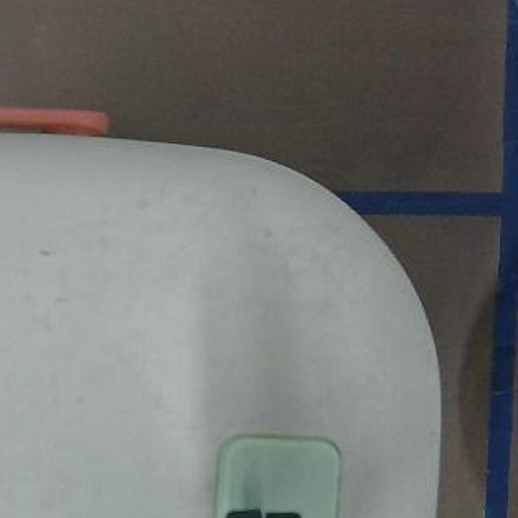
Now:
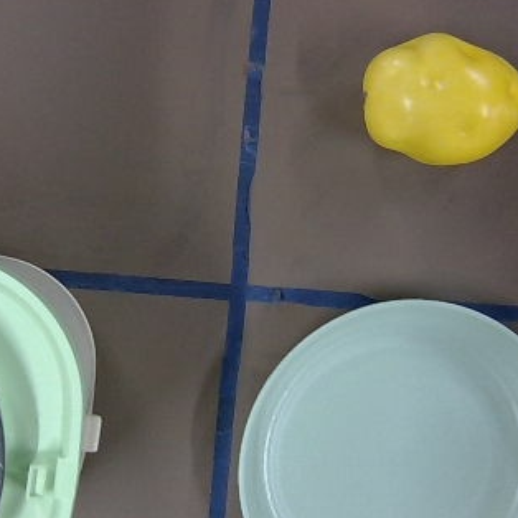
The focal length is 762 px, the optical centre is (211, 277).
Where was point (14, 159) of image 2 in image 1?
[201, 47]
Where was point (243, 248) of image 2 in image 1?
[517, 142]
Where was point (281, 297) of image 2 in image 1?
out of view
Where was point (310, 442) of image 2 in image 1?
out of view
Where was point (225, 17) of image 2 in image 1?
out of view
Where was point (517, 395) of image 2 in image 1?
out of view
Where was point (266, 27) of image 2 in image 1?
out of view
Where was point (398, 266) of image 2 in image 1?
out of view
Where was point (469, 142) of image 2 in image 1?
out of view
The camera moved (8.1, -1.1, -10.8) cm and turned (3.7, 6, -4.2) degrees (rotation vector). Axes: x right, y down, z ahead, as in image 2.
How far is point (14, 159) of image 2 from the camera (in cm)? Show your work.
Match in image 1: (201, 47)
Lens distortion: small
With the camera's turn undone = (201, 47) rotated by (-3.7, -6, 4.2) degrees = (137, 96)
Parallax in x = 137 − 14 = 123 px
Pixels from centre = 137 − 211 = -74 px
Depth = (focal length × move right − pixels from centre × move ahead) / parallax = (762 × 8.1 − (-74) × (-10.8)) / 123 = (6172.2 − 799.2) / 123 = 5373 / 123 = 43.7 cm
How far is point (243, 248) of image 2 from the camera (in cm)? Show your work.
Match in image 1: (517, 142)
Lens distortion: small
With the camera's turn undone = (517, 142) rotated by (-3.7, -6, 4.2) degrees = (433, 215)
Parallax in x = 433 − 243 = 190 px
Pixels from centre = 433 − 211 = 222 px
Depth = (focal length × move right − pixels from centre × move ahead) / parallax = (762 × 8.1 − 222 × (-10.8)) / 190 = (6172.2 − (-2397.6)) / 190 = 8569.8 / 190 = 45.1 cm
